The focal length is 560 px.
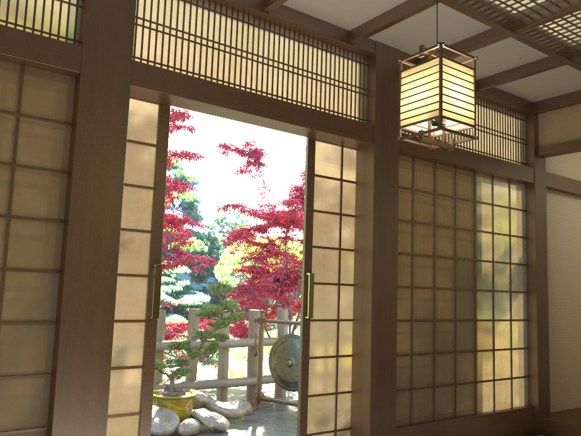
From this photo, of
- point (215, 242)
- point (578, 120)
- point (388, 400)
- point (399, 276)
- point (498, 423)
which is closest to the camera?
point (388, 400)

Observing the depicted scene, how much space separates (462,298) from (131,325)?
274 centimetres

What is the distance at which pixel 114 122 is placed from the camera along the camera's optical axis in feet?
9.46

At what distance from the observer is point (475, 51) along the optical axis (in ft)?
13.8

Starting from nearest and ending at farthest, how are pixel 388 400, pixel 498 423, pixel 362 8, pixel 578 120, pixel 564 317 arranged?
pixel 362 8 < pixel 388 400 < pixel 498 423 < pixel 578 120 < pixel 564 317

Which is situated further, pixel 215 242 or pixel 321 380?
pixel 215 242

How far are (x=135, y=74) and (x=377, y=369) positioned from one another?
2459 mm

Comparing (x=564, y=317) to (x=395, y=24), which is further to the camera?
(x=564, y=317)

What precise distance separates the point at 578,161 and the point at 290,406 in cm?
400

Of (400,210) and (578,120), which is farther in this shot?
(578,120)

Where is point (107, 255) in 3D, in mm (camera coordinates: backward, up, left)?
(-2804, -189, 925)

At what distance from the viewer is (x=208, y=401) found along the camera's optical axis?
5.37 m

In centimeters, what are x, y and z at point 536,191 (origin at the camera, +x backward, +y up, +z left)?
(-518, 25, -227)

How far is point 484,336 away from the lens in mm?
4705

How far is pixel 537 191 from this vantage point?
204 inches

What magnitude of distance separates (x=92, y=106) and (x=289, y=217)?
194 inches

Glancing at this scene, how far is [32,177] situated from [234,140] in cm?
786

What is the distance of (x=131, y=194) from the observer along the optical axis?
10.2 ft

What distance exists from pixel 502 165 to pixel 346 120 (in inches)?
71.4

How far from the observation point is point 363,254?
156 inches

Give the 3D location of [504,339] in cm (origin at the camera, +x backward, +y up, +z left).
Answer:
(-487, -105, -186)

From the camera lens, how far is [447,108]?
220 cm

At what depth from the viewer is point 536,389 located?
4955 mm
